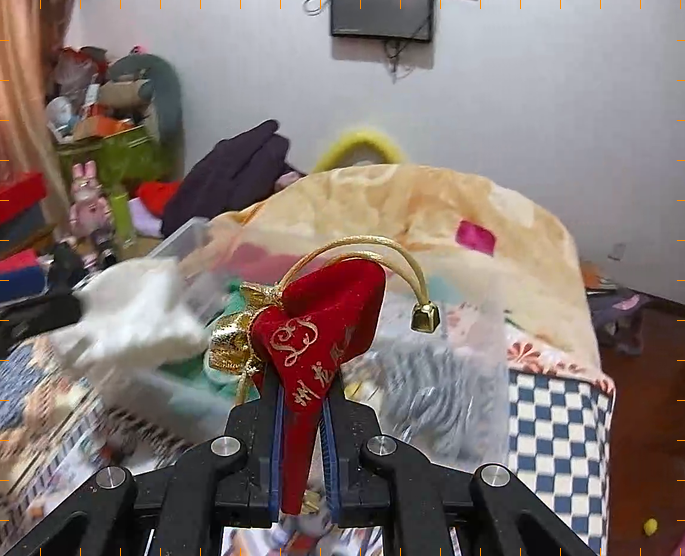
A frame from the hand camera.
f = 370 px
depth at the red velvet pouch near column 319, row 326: 10.7 centimeters
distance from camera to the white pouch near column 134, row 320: 17.2 centimeters
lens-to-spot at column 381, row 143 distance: 146.6 centimeters
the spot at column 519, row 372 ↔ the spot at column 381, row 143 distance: 135.4 centimeters
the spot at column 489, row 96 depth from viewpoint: 126.5 centimeters
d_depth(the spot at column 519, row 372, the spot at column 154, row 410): 7.2 centimeters
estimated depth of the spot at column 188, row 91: 151.5 centimeters
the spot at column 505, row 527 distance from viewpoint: 5.2 centimeters
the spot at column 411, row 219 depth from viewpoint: 73.7 centimeters
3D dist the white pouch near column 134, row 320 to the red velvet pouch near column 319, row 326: 12.1 centimeters
